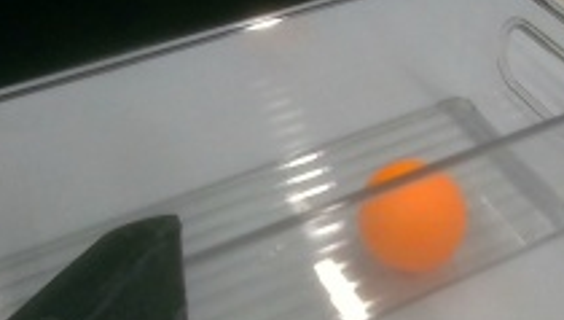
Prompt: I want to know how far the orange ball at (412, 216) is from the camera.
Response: 17.6 centimeters

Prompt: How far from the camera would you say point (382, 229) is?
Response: 17.5 centimeters

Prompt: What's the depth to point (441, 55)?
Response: 27.3 centimeters

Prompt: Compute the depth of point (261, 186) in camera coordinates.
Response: 26.3 centimeters

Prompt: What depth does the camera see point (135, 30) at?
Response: 118.9 centimeters

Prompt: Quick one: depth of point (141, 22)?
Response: 118.3 centimeters

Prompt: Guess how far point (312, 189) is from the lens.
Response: 25.9 centimeters

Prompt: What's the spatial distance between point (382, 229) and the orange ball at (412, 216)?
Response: 1.0 centimeters

